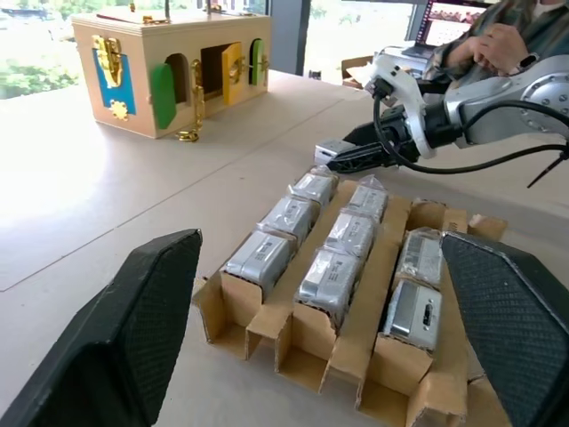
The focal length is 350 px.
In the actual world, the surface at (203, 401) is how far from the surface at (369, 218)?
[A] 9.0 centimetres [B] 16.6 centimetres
B
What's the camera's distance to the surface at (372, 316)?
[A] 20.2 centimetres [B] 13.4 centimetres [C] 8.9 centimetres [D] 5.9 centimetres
A
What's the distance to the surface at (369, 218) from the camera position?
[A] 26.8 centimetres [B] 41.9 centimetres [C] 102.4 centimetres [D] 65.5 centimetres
A
